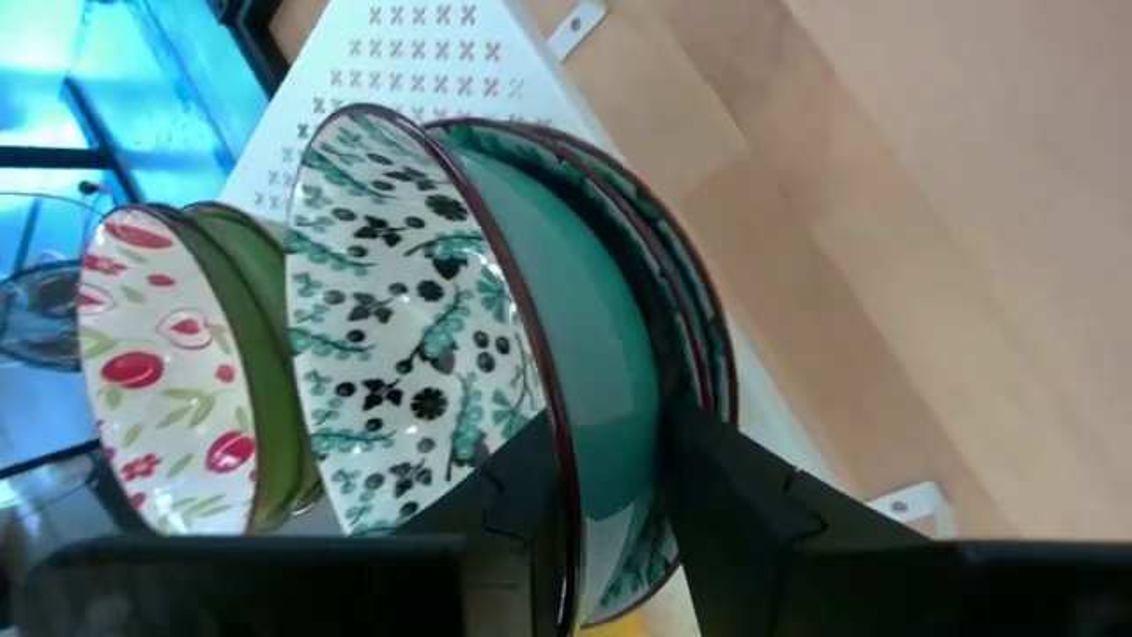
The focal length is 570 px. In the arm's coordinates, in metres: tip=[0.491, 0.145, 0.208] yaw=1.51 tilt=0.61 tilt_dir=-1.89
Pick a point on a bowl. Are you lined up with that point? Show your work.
Bowl: pixel (170, 326)
Where the gripper would land, going straight down: (831, 293)
Gap right in the picture: about -0.178 m
Gap up in the picture: about 0.000 m
Picture right, in the arm's axes = (cos(yaw), sin(yaw)) = (cos(1.51), sin(1.51)) = (0.061, 0.998)
Picture up, in the arm's axes = (-sin(yaw), cos(yaw)) = (-0.998, 0.061)
Move = gap right * picture right + gap up * picture up = -0.178 * (0.061, 0.998) + 0.000 * (-0.998, 0.061) = (-0.011, -0.178) m
Target = tip + move = (0.491, 0.145) + (-0.011, -0.178) = (0.480, -0.033) m
Length of the move = sqrt((-0.011)^2 + (-0.178)^2) = 0.178 m
Lined up (within 0.02 m)? 0.178 >= 0.02, so no
